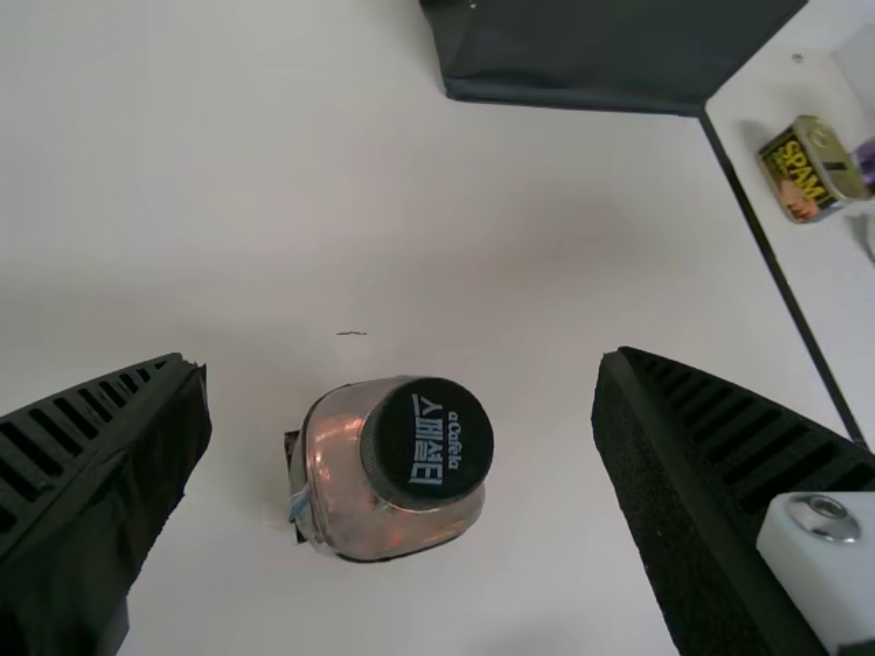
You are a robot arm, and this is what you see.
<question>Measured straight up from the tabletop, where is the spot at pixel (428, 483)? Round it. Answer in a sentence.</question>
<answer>Its height is 17 centimetres.</answer>
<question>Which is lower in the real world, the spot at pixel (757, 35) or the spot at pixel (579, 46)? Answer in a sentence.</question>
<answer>The spot at pixel (579, 46) is lower.</answer>
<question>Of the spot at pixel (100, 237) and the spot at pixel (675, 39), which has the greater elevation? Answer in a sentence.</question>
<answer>The spot at pixel (675, 39) is higher.</answer>
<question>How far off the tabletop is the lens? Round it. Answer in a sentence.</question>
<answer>It's 32 centimetres up.</answer>
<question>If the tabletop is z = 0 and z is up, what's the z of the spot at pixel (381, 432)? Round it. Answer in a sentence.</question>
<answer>It's 17 centimetres up.</answer>
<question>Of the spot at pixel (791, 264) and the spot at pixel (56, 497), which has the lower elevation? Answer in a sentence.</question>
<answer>The spot at pixel (791, 264) is lower.</answer>
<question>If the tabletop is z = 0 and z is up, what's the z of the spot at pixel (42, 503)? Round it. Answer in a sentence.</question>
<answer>It's 23 centimetres up.</answer>
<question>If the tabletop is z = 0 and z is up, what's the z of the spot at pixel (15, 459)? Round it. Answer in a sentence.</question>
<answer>It's 22 centimetres up.</answer>
